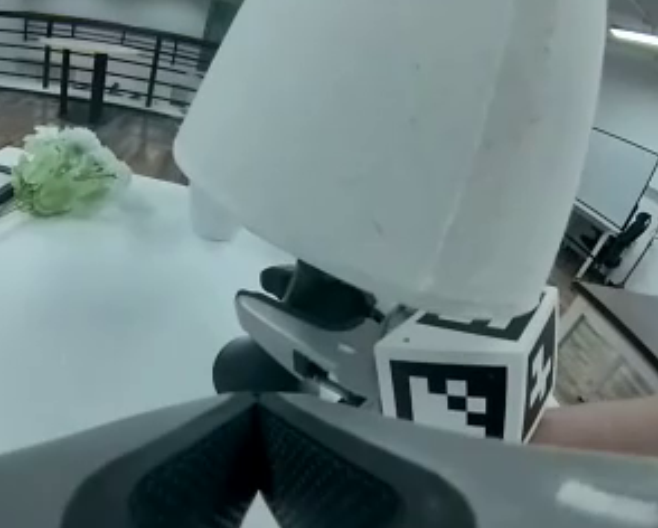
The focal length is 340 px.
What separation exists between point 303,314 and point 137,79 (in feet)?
14.181

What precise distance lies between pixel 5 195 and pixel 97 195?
12.7cm

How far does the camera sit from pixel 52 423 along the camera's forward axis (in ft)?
0.574

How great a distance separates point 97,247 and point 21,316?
5.09 inches

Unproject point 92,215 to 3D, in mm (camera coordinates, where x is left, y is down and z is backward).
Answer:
(304, -59, -364)

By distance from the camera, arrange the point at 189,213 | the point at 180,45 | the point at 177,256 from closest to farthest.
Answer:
the point at 177,256 < the point at 189,213 < the point at 180,45

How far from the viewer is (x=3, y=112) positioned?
2.060 m

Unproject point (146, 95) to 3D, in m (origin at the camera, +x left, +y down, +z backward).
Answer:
(2.111, -2.018, -3.289)

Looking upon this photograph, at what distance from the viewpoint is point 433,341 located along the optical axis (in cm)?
15.0

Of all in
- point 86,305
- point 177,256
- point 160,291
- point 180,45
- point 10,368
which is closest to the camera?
point 10,368

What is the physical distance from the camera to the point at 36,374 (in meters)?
0.192

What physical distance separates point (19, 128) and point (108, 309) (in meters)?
3.129

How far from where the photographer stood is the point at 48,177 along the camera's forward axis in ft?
1.023

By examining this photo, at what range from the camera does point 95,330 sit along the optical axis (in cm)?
24.9

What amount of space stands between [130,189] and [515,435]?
532 millimetres

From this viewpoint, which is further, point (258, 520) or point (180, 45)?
point (180, 45)

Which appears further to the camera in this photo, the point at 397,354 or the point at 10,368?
the point at 10,368

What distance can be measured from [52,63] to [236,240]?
441.1 centimetres

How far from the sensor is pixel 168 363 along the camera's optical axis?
26.3 cm

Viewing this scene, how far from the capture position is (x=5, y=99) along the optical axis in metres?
2.324

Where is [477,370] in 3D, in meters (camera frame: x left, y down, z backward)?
(-0.065, 0.046, -0.145)

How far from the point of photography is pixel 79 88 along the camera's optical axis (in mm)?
2742

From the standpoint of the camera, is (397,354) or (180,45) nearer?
(397,354)
